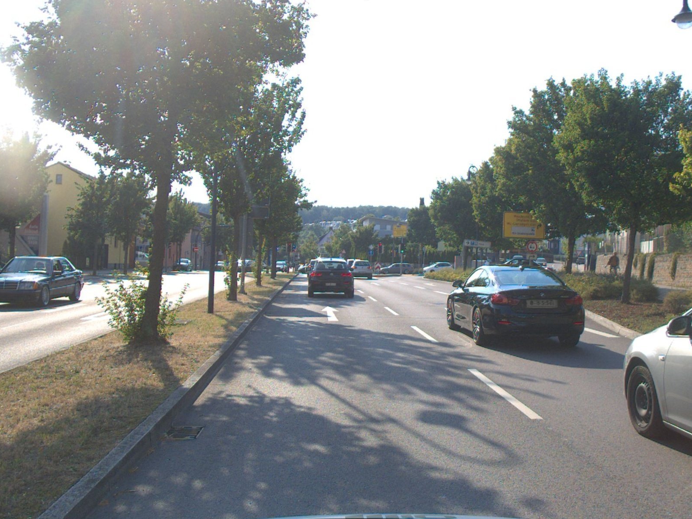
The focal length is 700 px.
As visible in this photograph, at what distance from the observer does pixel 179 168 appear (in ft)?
35.3

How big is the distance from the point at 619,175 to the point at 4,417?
61.3ft

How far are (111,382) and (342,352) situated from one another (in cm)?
459

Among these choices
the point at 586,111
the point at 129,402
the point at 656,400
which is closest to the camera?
the point at 656,400

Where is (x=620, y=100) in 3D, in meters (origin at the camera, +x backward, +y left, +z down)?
(-20.30, -8.07, -4.46)

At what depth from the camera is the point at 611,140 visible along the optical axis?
1997 cm

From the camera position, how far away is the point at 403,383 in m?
8.59

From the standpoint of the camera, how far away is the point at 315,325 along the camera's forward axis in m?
15.7

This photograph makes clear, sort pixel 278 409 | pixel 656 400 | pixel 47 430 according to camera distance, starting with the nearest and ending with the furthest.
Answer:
pixel 47 430
pixel 656 400
pixel 278 409

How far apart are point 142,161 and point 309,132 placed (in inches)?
479

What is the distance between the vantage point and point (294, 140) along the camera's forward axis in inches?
824

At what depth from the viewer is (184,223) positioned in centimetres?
7853

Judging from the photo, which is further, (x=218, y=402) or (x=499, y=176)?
(x=499, y=176)

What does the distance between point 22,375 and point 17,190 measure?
30991 millimetres

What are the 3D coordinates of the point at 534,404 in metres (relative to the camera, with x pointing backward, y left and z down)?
(-7.41, -2.01, 1.47)

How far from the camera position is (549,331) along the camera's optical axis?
37.3 ft

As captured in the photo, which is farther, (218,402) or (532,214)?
(532,214)

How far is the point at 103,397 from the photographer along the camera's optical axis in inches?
267

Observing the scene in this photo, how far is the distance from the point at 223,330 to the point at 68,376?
208 inches

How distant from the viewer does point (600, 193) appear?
799 inches

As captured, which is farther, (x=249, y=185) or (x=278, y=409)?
(x=249, y=185)

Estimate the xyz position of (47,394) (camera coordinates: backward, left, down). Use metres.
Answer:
(-6.96, 2.93, 1.27)

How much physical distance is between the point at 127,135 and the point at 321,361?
13.2 feet
